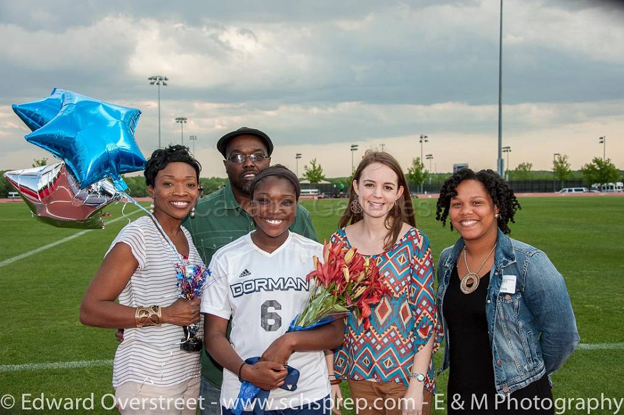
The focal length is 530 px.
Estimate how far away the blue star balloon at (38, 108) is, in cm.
308.0
